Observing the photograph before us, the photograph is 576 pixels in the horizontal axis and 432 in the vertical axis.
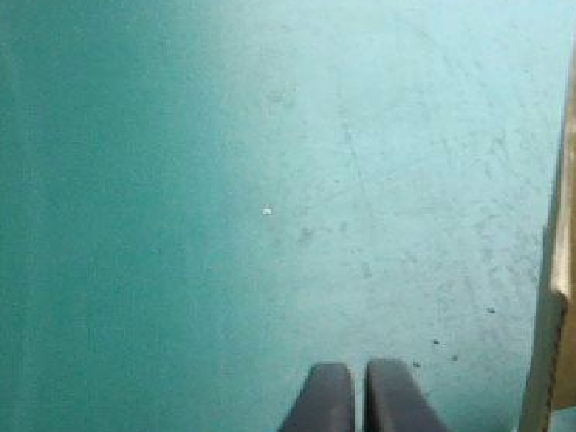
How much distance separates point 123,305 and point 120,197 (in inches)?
2.30

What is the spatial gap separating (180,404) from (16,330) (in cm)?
8.2

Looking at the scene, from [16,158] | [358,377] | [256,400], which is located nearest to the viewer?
[358,377]

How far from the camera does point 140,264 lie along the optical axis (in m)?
0.364

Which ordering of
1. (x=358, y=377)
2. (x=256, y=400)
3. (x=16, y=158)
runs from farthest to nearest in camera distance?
(x=16, y=158) → (x=256, y=400) → (x=358, y=377)

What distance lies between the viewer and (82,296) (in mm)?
357

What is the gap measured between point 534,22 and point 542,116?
0.068m

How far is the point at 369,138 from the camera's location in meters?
0.396

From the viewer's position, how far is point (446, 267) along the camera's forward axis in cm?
35.6

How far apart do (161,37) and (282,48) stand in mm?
68

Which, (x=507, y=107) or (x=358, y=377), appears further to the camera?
(x=507, y=107)

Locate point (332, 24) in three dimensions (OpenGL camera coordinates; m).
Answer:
(0.025, 0.110, -0.438)

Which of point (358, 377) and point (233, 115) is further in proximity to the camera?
point (233, 115)

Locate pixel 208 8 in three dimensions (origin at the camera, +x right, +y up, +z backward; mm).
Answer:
(-45, 120, -447)

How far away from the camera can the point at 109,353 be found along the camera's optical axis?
0.342 m

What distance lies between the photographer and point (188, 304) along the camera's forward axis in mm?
352

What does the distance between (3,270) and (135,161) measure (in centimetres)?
8.0

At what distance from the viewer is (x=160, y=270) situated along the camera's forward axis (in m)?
0.362

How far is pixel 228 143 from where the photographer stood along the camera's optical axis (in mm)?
398

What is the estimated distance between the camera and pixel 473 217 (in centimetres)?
36.9

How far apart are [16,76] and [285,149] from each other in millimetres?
151

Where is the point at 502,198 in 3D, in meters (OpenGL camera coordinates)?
(0.107, 0.009, -0.374)

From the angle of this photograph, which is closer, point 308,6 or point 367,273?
point 367,273
